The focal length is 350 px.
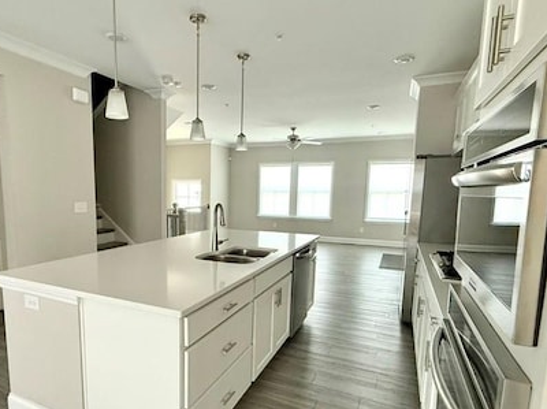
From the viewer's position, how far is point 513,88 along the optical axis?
1032 millimetres

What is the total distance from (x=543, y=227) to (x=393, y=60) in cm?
351

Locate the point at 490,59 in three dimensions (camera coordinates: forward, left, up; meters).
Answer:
(1.39, -0.71, 0.48)

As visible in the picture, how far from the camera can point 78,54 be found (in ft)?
11.1

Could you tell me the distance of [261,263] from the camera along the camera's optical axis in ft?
7.64

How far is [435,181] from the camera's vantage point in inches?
149

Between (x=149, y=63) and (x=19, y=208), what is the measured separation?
6.48ft

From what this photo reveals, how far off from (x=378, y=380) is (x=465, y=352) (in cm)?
182

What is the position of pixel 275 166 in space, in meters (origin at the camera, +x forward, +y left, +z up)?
(10.16, 0.06, 1.00)

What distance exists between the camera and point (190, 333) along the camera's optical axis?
4.76 ft

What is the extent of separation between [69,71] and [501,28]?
3.77 meters

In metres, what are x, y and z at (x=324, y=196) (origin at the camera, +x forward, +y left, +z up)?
(9.77, -1.24, 0.14)

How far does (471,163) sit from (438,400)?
2.78 feet

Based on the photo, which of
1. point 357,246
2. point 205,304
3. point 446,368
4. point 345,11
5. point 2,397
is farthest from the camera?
point 357,246

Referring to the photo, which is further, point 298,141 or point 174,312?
point 298,141

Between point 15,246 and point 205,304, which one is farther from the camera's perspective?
point 15,246

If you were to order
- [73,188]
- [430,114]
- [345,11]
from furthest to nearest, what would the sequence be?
1. [430,114]
2. [73,188]
3. [345,11]

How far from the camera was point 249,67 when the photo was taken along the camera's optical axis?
3.91 metres

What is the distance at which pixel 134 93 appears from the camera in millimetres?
4861

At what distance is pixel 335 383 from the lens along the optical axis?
100 inches

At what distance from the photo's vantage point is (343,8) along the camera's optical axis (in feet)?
9.11

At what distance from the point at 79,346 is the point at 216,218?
139 centimetres

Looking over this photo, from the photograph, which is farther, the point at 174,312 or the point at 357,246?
the point at 357,246
